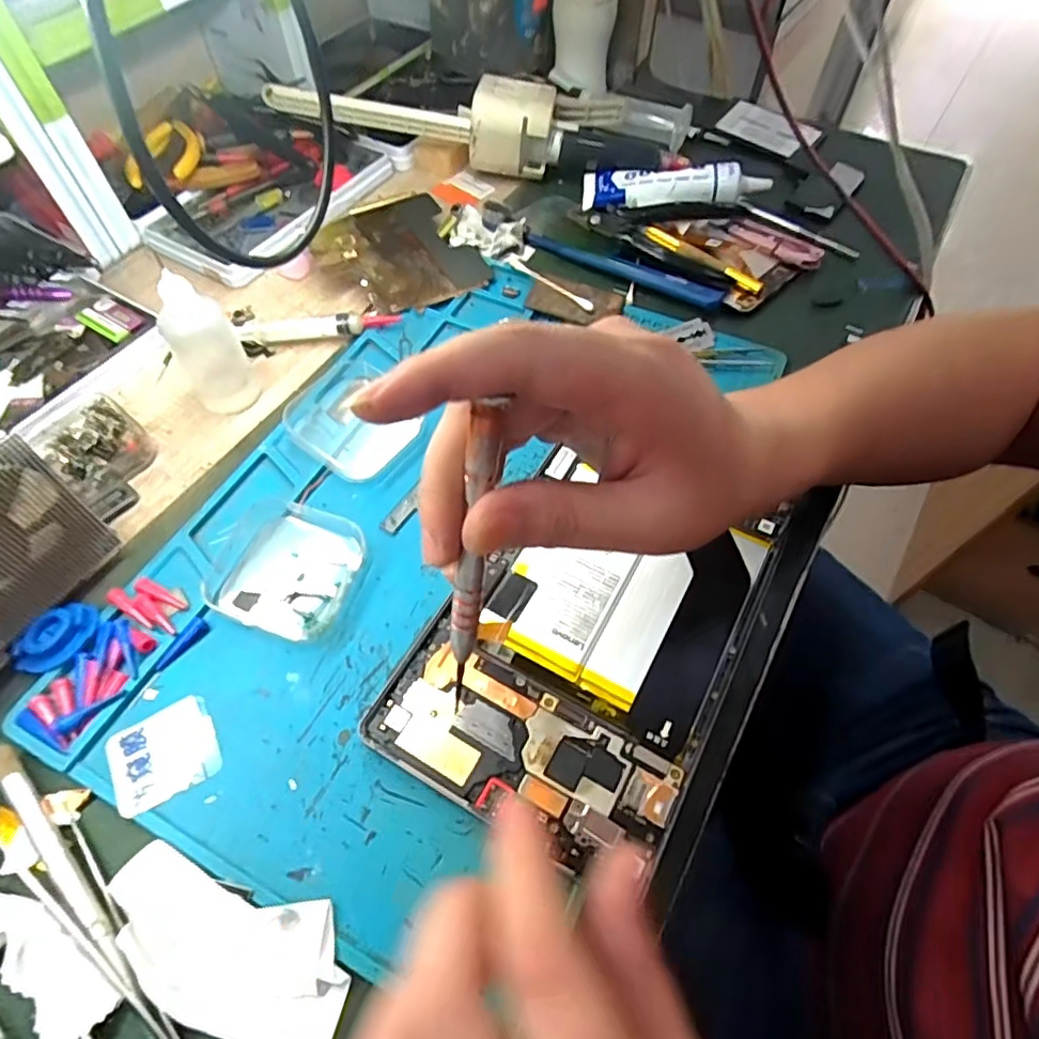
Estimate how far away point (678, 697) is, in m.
0.27
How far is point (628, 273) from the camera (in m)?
0.41
